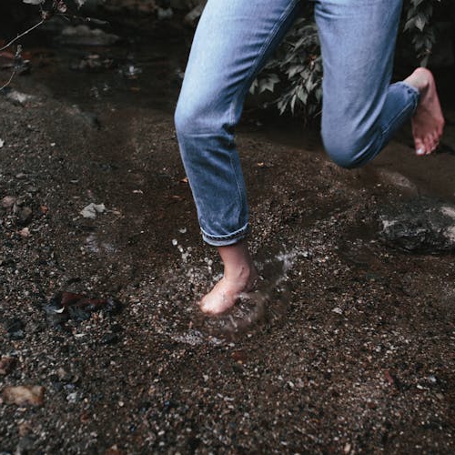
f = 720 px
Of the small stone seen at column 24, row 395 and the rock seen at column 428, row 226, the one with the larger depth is the rock.
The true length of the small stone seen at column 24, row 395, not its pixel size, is 0.10 meters.
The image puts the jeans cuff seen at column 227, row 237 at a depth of 1.83 meters.
